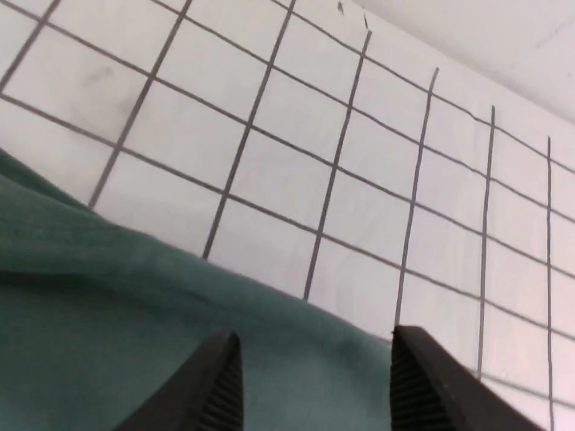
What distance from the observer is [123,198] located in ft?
0.788

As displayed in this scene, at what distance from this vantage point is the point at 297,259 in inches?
10.19

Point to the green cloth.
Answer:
[26, 312]

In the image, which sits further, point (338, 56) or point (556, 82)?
point (556, 82)

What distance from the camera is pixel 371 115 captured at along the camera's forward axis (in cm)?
32.6

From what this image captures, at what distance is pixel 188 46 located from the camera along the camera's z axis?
291 millimetres

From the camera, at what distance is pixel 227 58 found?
29.8 centimetres

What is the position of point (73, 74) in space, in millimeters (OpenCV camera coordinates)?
(-99, -65, 256)

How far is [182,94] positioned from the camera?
27.6cm

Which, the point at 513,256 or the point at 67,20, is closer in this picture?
the point at 67,20

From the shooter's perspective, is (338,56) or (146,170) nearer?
(146,170)

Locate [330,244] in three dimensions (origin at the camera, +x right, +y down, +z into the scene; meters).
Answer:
(0.022, 0.015, 0.272)

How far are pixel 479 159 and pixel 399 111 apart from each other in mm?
63

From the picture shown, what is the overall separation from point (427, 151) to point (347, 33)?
0.092 m

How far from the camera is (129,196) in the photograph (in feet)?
0.793

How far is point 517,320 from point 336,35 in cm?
20.3

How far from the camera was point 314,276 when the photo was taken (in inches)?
9.95

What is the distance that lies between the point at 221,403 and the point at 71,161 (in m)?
0.176
